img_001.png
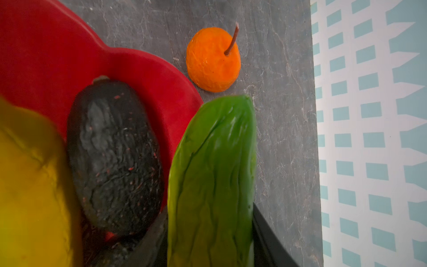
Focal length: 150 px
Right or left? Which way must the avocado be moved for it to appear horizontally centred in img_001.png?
right
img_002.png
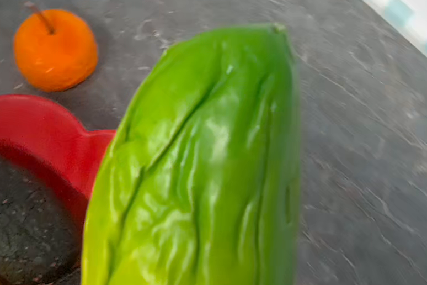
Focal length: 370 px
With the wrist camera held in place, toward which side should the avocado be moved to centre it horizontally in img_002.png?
right
